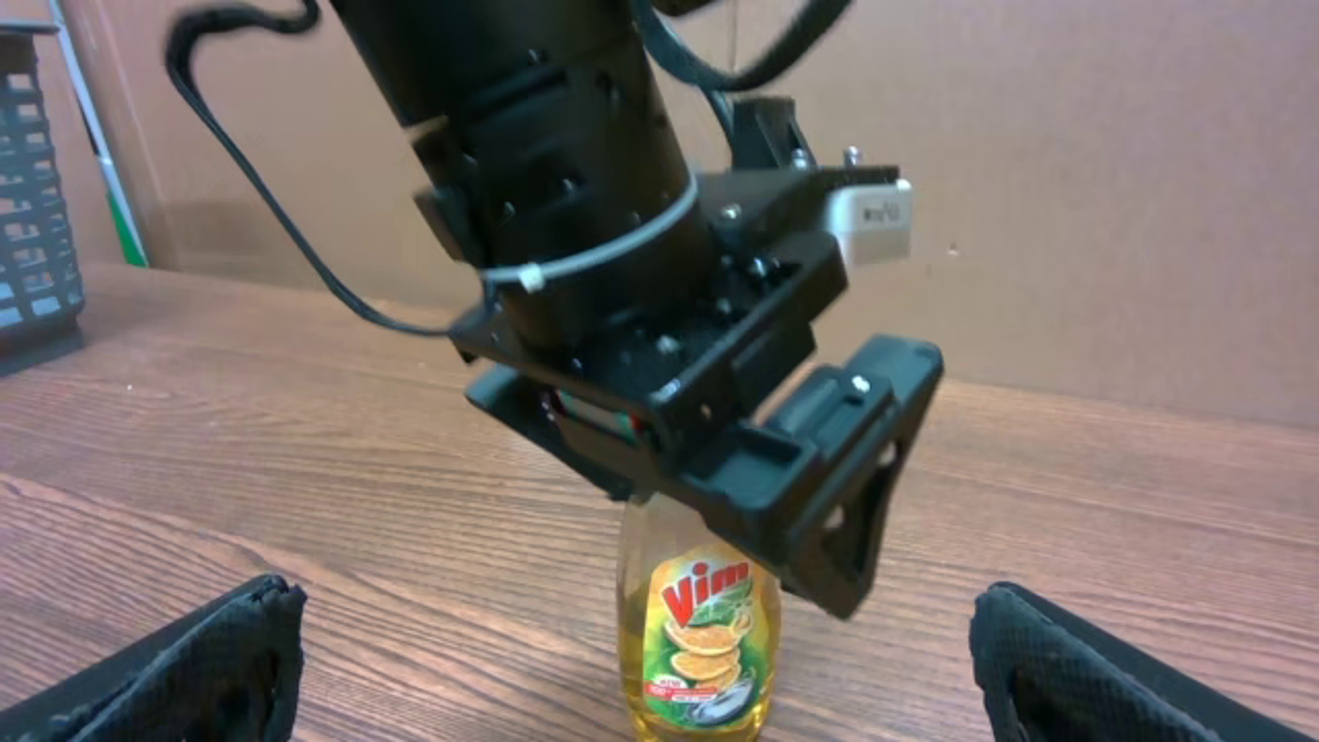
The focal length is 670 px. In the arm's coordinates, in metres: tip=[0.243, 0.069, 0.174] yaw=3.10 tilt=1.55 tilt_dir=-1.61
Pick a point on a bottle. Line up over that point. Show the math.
Bottle: pixel (697, 594)
Where the gripper would land: below the image
Gap right in the image ≈ 0.014 m
Gap up in the image ≈ 0.093 m
Image right, in the arm's axes = (cos(yaw), sin(yaw)) = (cos(3.10), sin(3.10)) = (-0.999, 0.042)
Image up, in the arm's axes = (-sin(yaw), cos(yaw)) = (-0.042, -0.999)
Move = gap right × image right + gap up × image up = 0.014 × (-0.999, 0.042) + 0.093 × (-0.042, -0.999) = (-0.018, -0.092) m
New position = tip + move = (0.243, 0.069) + (-0.018, -0.092) = (0.225, -0.023) m
Length of the move = √((-0.018)² + (-0.092)²) = 0.094 m
Lined up already (within 0.02 m)? 0.094 ≥ 0.02, so no
